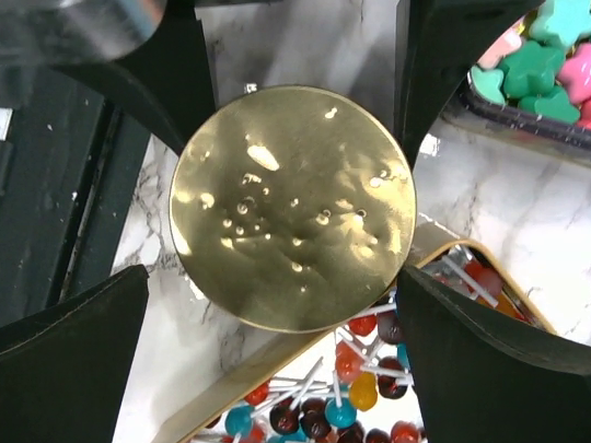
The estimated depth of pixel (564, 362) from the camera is 6.5 centimeters.
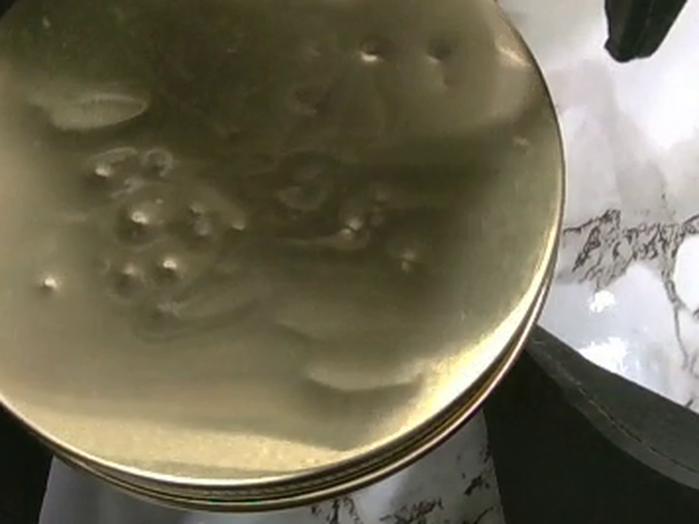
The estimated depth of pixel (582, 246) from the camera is 16.3 centimeters.
